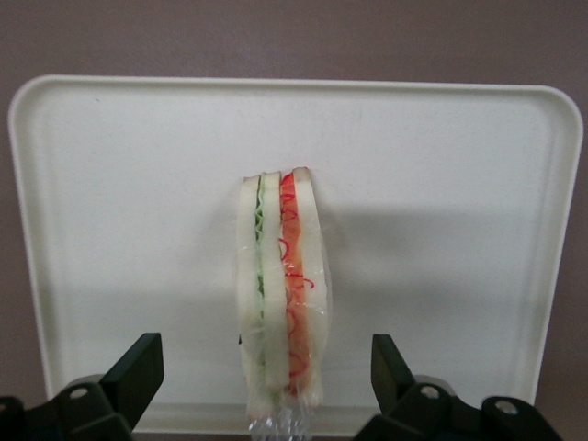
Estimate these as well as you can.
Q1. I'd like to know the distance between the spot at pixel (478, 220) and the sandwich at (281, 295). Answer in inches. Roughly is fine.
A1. About 6in

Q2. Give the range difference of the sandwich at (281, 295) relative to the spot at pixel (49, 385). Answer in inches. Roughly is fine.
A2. About -3in

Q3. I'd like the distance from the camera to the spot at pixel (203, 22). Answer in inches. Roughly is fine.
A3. About 9in

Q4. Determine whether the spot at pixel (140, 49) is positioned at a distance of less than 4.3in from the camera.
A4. No

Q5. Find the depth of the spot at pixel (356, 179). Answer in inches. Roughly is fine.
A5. About 10in

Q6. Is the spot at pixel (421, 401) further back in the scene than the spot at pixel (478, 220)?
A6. No

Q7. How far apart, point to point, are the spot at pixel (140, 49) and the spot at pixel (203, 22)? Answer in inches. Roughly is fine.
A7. About 2in

